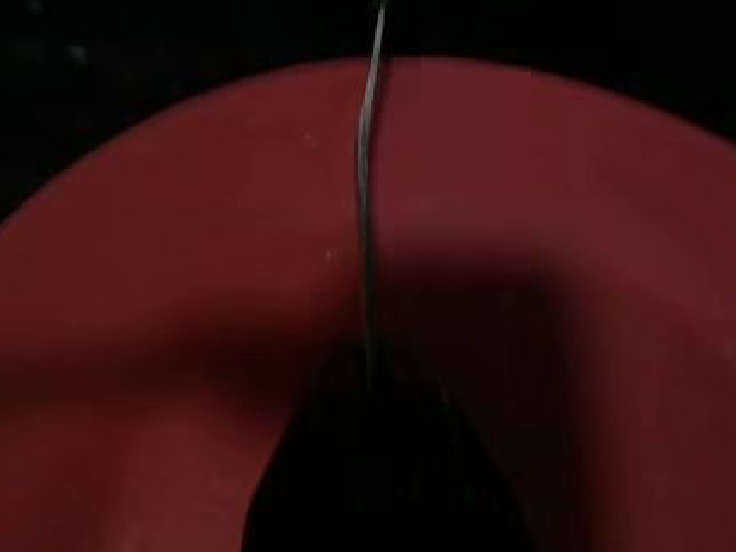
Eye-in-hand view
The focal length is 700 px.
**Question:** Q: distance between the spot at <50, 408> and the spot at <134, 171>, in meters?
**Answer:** 0.038 meters

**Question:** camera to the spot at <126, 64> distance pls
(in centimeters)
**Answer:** I'd estimate 15.0 centimeters.

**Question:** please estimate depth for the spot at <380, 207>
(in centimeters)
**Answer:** 12.2 centimeters from the camera.

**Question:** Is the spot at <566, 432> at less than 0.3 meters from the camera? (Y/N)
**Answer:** Y

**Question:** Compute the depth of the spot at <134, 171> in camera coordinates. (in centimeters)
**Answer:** The spot at <134, 171> sits about 10.6 centimeters away.

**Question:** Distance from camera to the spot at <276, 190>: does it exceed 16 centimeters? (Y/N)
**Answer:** N

